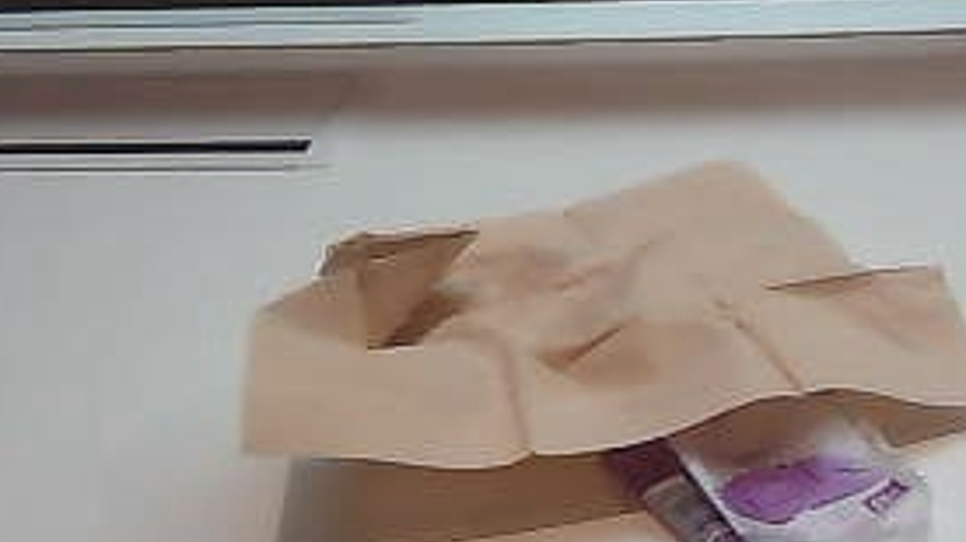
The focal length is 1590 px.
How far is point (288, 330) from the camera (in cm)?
39.8
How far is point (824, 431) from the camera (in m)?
0.407
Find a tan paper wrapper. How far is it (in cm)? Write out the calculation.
Pixel: (621, 319)
Endpoints: (250, 359), (941, 274)
Size in the image = √((941 - 250)² + (359 - 274)²) = 696 px
Actual size ≈ 19.3 cm
Distance from the camera = focal length × actual size / size in the image = 1590 × 19.3 / 696 = 44.1 cm
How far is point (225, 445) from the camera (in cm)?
44.2
